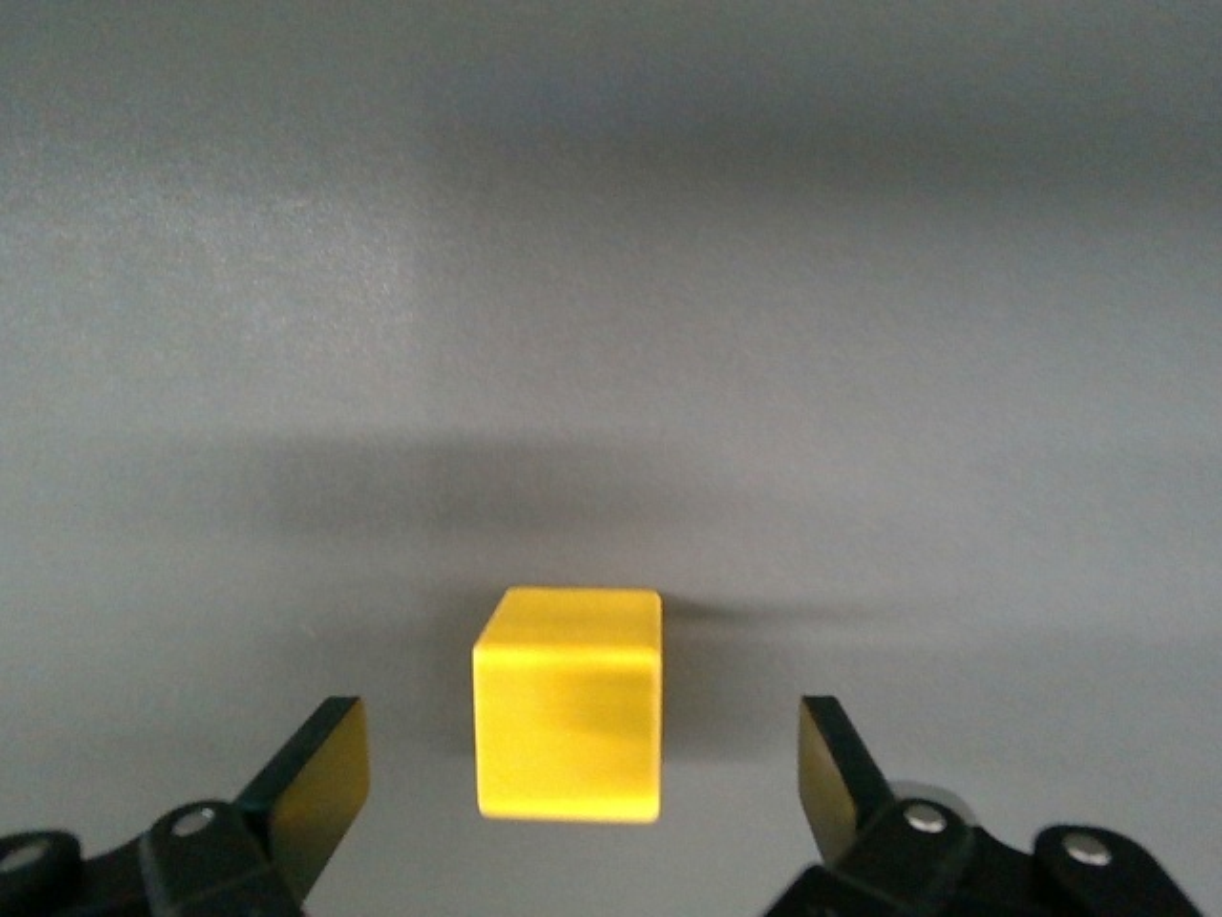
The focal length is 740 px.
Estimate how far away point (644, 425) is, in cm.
23.0
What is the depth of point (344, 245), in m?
0.22
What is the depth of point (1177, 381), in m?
0.22
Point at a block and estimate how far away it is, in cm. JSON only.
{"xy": [566, 660], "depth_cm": 18.7}
